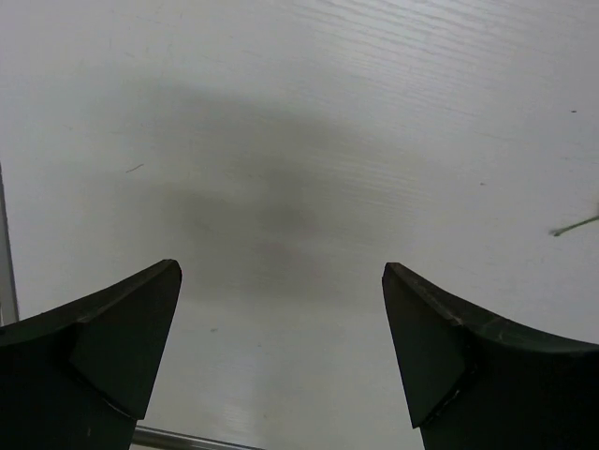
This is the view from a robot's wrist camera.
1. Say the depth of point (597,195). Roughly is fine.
From where the picture was taken, point (597,195) is about 22 centimeters away.
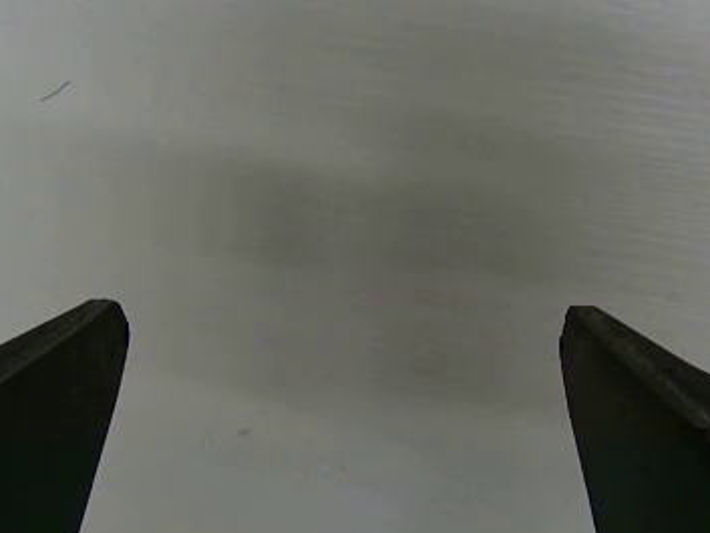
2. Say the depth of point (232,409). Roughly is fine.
From where the picture was taken, point (232,409) is about 29 centimeters away.
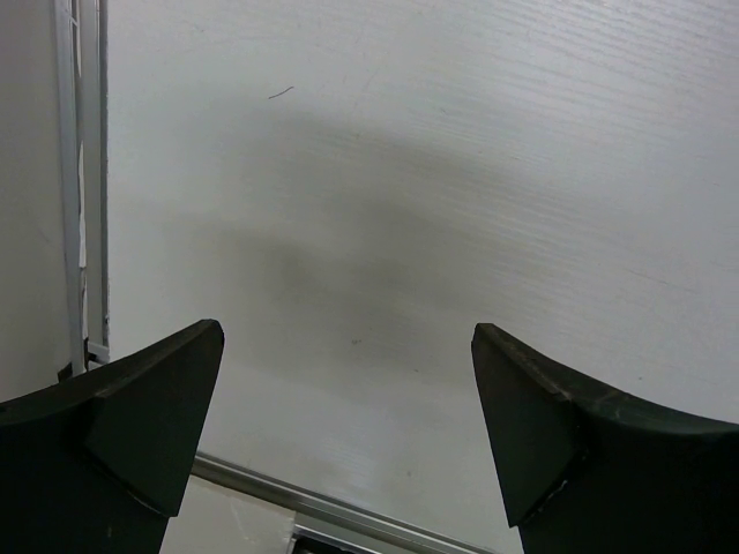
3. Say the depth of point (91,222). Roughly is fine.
From where the picture was taken, point (91,222) is about 26 centimeters away.
